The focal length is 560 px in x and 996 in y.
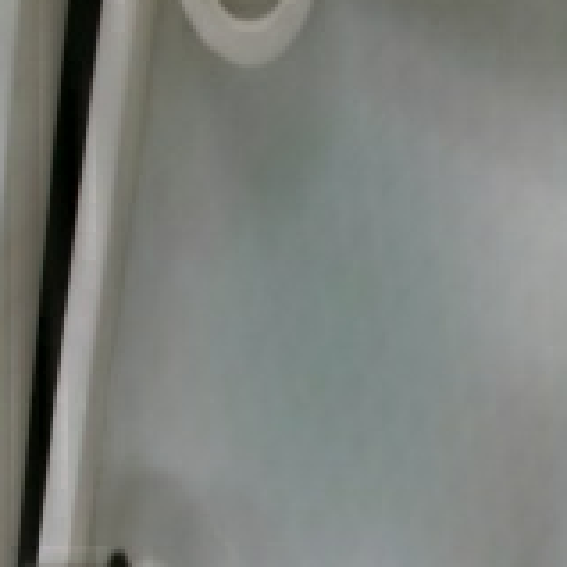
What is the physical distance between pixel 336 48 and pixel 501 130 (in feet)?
0.156

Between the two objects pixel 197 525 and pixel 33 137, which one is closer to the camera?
pixel 33 137

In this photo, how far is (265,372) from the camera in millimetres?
159

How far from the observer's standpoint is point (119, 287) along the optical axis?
152 mm

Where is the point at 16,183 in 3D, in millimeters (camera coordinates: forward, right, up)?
(132, -59, 12)

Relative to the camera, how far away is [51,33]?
0.140 meters

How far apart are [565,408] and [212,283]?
0.106m

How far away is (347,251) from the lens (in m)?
0.156

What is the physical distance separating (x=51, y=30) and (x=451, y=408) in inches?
4.70

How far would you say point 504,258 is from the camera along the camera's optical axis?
15.7 centimetres

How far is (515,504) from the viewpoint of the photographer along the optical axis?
16.6cm

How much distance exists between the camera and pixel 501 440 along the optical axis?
164 mm

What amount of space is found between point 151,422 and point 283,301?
0.041 metres

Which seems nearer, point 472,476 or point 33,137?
point 33,137

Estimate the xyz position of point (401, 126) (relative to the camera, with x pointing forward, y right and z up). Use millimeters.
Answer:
(152, 32, 24)

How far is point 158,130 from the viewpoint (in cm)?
15.1

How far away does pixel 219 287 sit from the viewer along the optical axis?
0.512 feet

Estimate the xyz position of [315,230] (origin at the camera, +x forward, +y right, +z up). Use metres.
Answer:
(0.155, 0.009, 0.008)

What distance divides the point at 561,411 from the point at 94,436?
0.132 meters

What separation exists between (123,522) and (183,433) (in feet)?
0.074
